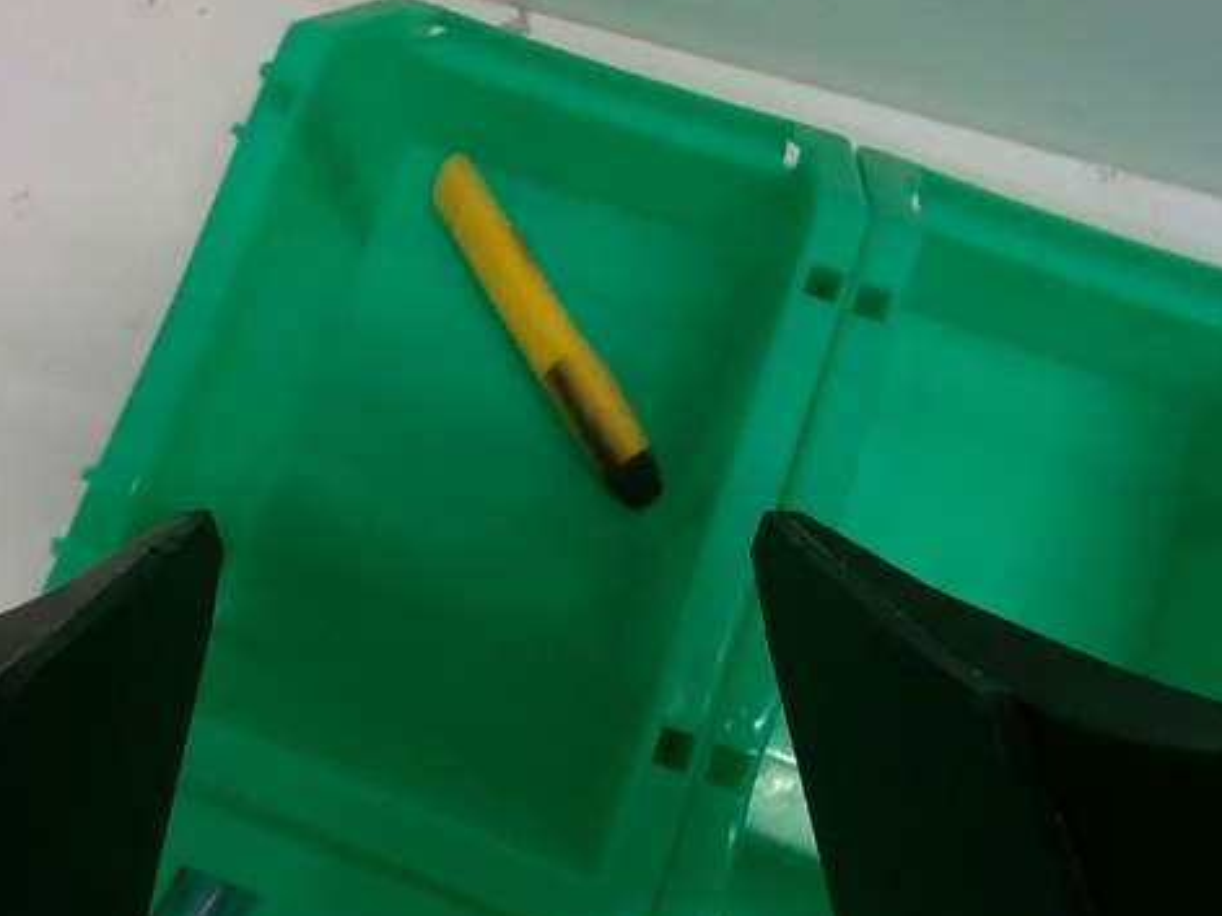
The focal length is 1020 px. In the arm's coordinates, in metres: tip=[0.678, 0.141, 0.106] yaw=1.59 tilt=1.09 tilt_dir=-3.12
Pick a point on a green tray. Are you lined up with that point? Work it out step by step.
Green tray: at (465, 670)
Going straight down, the gripper lands at: (494, 580)
Gap right in the image ≈ -0.006 m
Gap up in the image ≈ -0.022 m
Image right, in the arm's axes = (cos(yaw), sin(yaw)) = (cos(1.59), sin(1.59)) = (-0.019, 1.000)
Image up, in the arm's axes = (-sin(yaw), cos(yaw)) = (-1.000, -0.019)
Move = gap right × image right + gap up × image up = -0.006 × (-0.019, 1.000) + (-0.022) × (-1.000, -0.019) = (0.022, -0.006) m
Target = tip + move = (0.678, 0.141) + (0.022, -0.006) = (0.700, 0.135) m
Length of the move = √(0.022² + (-0.006)²) = 0.023 m
Lined up (within 0.02 m)? 0.023 ≥ 0.02, so no
